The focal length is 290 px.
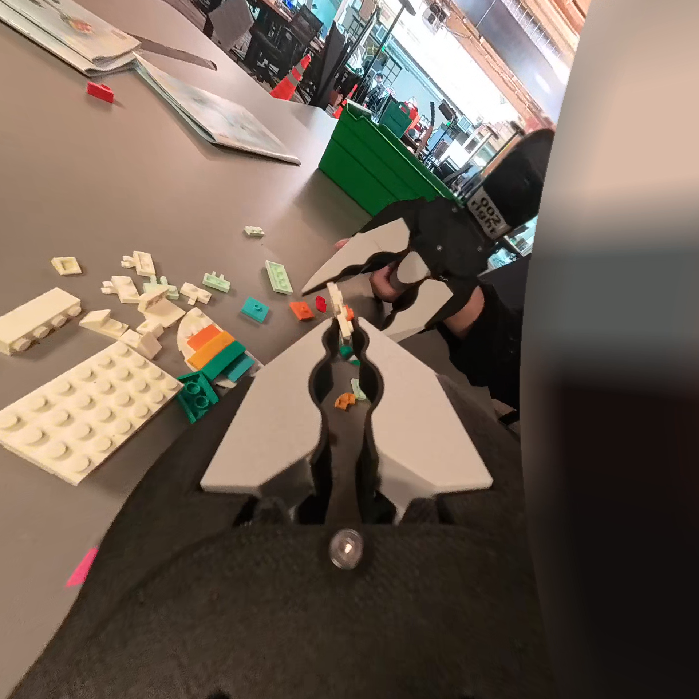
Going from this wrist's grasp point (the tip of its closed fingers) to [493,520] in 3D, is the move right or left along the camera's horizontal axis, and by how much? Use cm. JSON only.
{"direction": "right", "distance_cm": 2.8}

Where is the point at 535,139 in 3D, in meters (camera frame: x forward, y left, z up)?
(0.170, -0.108, 0.122)

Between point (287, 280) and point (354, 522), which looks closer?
point (354, 522)

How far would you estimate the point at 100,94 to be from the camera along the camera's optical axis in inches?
9.39

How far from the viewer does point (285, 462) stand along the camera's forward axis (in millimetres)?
68

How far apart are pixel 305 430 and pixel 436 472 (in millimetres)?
34

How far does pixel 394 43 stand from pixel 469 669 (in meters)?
6.907

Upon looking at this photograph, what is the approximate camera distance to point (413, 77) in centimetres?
479.3

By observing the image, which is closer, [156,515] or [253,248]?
[156,515]

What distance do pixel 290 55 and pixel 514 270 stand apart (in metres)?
4.515

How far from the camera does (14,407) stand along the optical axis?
0.094 metres

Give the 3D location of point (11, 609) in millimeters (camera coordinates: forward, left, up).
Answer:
(80, 92, -71)

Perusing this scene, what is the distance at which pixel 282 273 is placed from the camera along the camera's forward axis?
246 millimetres

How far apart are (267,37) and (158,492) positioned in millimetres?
5472

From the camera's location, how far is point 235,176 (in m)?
0.305

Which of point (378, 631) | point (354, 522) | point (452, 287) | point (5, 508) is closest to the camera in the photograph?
point (378, 631)

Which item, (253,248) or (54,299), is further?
(253,248)

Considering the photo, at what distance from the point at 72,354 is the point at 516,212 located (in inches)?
10.53

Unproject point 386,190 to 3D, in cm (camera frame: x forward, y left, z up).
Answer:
(49.3, -6.3, 26.6)

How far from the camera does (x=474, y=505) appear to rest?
61 millimetres

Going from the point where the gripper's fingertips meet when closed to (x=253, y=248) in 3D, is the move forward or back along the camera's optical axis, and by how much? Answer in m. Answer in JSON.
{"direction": "forward", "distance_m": 0.097}

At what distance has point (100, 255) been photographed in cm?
15.9

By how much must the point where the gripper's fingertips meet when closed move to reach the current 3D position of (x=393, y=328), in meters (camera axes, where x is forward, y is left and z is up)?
(0.066, -0.033, 0.000)

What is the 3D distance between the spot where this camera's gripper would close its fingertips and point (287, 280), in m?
0.114

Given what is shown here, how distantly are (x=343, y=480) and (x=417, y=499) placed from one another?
0.377ft

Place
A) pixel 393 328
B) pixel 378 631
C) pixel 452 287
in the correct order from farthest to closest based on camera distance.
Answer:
pixel 452 287 → pixel 393 328 → pixel 378 631

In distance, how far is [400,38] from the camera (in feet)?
15.537
